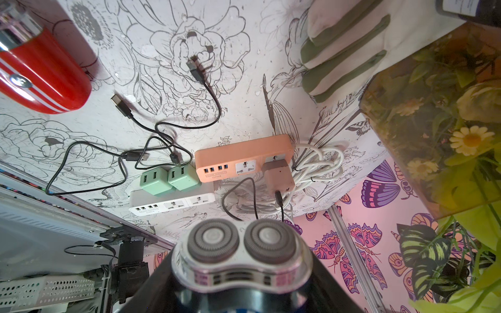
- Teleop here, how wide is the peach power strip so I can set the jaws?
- Somewhere near 2.1 inches.
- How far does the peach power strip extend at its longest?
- around 6.0 inches
